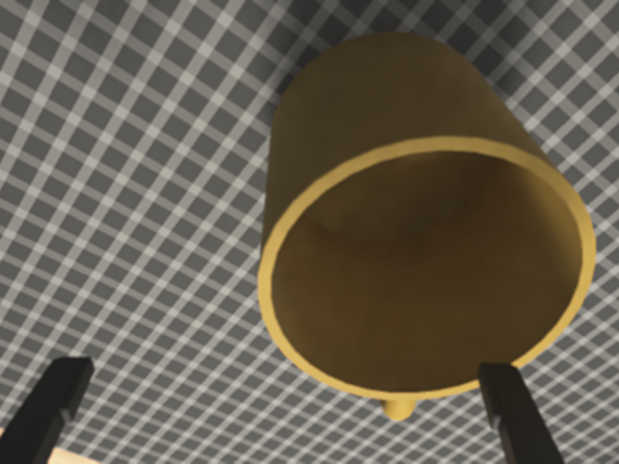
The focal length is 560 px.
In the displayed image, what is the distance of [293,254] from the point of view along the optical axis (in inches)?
7.04

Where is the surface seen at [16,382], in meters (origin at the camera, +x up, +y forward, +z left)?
(-0.069, 0.263, 0.134)

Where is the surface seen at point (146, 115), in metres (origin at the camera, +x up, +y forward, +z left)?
(0.039, 0.191, 0.055)

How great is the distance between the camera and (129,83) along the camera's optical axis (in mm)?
185

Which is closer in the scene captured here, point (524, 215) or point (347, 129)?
point (347, 129)

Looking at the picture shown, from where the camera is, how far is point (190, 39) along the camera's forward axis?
17.7cm

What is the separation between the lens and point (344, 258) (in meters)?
0.20

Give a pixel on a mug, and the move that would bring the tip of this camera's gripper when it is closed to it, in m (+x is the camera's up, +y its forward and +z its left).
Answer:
(413, 226), offset (0.035, 0.074, -0.046)

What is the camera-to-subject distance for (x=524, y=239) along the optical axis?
166 millimetres

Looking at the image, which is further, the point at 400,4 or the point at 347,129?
the point at 400,4

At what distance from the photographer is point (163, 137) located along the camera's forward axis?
196 millimetres

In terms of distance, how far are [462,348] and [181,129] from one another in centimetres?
11.7

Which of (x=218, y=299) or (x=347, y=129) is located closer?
(x=347, y=129)

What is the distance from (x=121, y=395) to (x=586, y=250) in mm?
220

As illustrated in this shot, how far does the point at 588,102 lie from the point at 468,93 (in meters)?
0.08

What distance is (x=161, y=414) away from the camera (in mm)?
279

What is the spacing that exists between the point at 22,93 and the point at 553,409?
0.903ft

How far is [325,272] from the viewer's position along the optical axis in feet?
0.62
